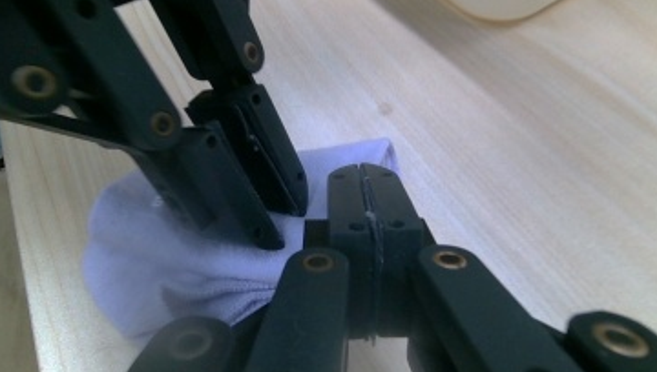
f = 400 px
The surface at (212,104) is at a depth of 0.095 meters.
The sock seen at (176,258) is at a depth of 0.130 meters.
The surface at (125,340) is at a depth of 0.130 meters.
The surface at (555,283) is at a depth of 0.124 meters.
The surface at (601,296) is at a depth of 0.121 meters.
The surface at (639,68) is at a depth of 0.157 meters.
